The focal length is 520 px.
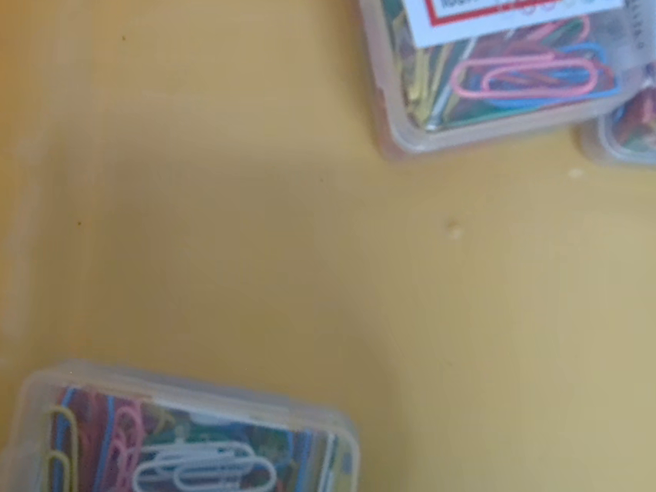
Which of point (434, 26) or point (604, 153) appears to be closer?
point (434, 26)

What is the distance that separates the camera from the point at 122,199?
118 millimetres

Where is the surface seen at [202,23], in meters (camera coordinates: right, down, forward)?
(-0.032, -0.053, 0.126)

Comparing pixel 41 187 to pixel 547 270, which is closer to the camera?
pixel 41 187

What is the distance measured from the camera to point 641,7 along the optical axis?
0.402 ft

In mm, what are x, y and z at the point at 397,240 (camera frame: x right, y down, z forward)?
(15, -1, 130)

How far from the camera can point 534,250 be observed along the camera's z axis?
136 millimetres

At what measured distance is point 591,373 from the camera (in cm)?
13.5

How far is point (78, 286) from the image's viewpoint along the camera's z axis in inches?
4.49

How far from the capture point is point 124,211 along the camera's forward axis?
0.118m

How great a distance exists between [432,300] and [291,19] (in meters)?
0.074

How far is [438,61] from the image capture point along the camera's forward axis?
0.113 meters

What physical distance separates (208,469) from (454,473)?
60 mm

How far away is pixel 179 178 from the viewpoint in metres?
0.121

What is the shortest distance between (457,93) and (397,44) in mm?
16

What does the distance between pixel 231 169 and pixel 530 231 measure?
0.074 metres

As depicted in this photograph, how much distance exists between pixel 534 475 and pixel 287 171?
0.087m

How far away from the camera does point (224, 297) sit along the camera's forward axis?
120mm

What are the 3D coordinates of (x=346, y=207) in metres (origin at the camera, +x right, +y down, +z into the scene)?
(0.003, -0.009, 0.128)

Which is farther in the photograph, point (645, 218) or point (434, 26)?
point (645, 218)
